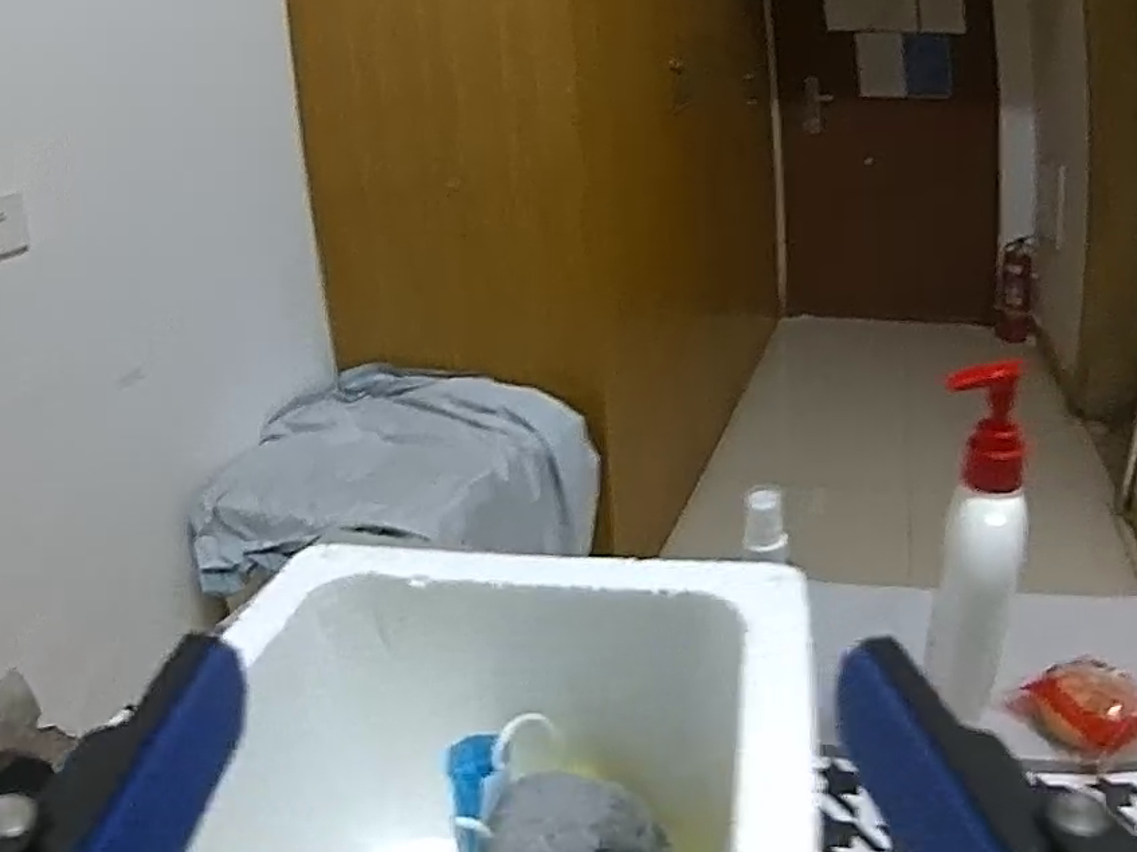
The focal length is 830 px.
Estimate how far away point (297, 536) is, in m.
1.216
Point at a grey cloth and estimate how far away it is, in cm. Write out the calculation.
Position in the image: (420, 458)
Opposite edges: (202, 491), (591, 445)
Apparent size = √((591 - 202)² + (491 - 445)²) = 392 px
Physical size ≈ 69.3 cm
Distance = focal length × physical size / apparent size = 830 × 69.3 / 392 = 146.7 cm
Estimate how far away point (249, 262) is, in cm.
144.3
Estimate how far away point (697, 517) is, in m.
2.127
